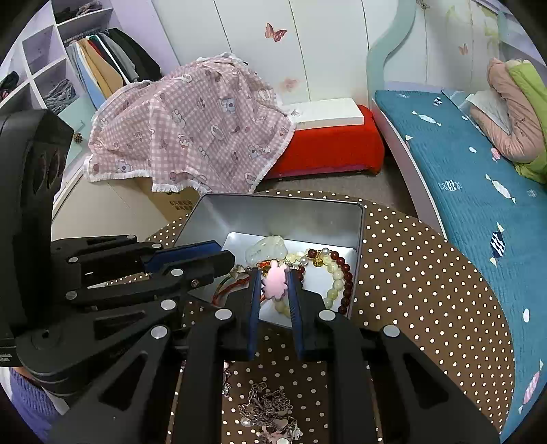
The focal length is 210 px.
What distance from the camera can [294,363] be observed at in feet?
0.47

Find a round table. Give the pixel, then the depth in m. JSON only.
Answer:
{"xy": [428, 290], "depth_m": 0.146}

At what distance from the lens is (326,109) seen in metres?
1.04

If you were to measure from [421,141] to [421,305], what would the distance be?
0.81 m

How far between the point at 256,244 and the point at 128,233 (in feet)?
3.06

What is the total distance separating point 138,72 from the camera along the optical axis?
0.78 metres

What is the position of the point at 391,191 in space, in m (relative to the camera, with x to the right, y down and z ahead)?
(0.686, -0.182, 1.074)

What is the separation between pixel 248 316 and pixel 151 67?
139.2 cm

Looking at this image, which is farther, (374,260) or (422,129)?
(422,129)

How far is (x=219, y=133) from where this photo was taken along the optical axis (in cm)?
83.3

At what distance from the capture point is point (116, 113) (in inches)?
27.83

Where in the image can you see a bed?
(461,171)

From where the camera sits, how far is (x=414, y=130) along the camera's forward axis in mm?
706

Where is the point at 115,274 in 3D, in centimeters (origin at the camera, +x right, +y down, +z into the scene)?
(-10.5, 3.5, 10.9)

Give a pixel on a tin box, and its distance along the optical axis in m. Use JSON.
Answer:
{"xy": [284, 211], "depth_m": 0.176}

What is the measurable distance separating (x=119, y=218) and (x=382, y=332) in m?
1.06

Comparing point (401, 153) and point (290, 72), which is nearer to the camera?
point (401, 153)

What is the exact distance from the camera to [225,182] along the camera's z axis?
87.2 centimetres

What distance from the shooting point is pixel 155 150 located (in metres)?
0.58

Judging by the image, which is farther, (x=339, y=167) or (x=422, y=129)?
(x=339, y=167)
